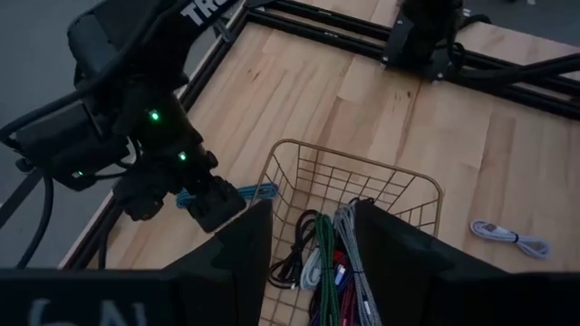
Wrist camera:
**What's the camera depth reading for the spot at pixel (386, 86)? Roughly is fine.**
I'd estimate 574 mm.

**Need the closer of the spot at pixel (148, 51) and the spot at pixel (515, 29) to the camera.**
The spot at pixel (148, 51).

**If I'm looking through this camera, how far away is the spot at pixel (183, 152)? Roughly is fine.**
313 mm from the camera.

**What's the range from the camera to the spot at pixel (18, 57)? Roughly is fine.**
It's 1728 mm away.

**Now determine: the spot at pixel (520, 20) or the spot at pixel (78, 183), which is farther from the camera?**
The spot at pixel (520, 20), by depth.

